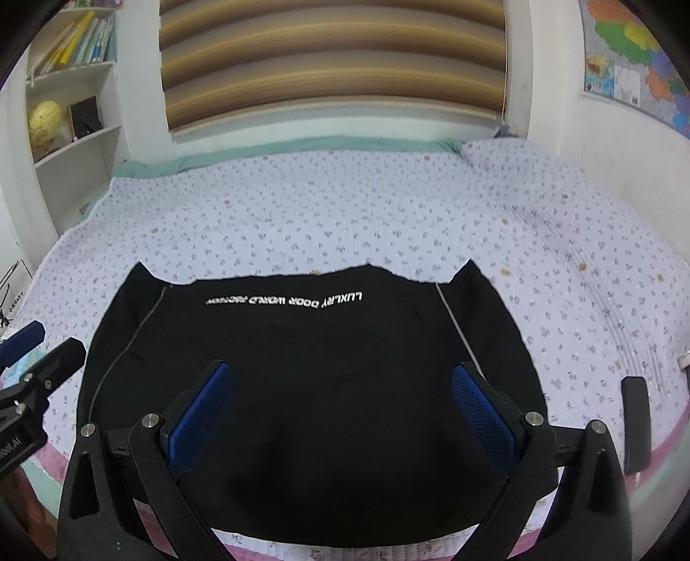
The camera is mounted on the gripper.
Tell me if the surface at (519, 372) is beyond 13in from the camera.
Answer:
Nope
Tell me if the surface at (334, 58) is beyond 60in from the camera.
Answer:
Nope
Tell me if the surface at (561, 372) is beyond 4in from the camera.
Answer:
Yep
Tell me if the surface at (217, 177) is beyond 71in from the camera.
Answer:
Nope
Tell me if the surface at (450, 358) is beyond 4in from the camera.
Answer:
Yep
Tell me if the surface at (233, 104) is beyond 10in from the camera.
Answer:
Yep
